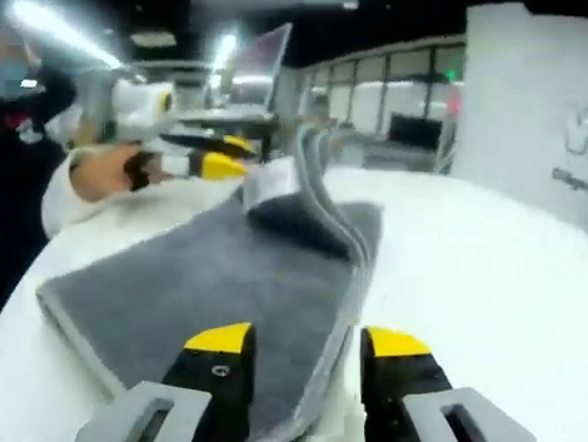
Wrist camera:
Q: What's the camera depth reading for the white tabletop at (509, 283)?
A. 39 cm B. 22 cm
A: B
Q: What's the distance from my viewpoint to the spot at pixel (443, 55)?
A. 146 cm B. 273 cm C. 79 cm D. 509 cm
A: B
Q: What's the distance to the spot at pixel (400, 54) from the camera position?
A. 337 cm B. 156 cm
A: A
Q: camera to the spot at pixel (446, 73) distance pls
A. 408 cm B. 279 cm
A: B
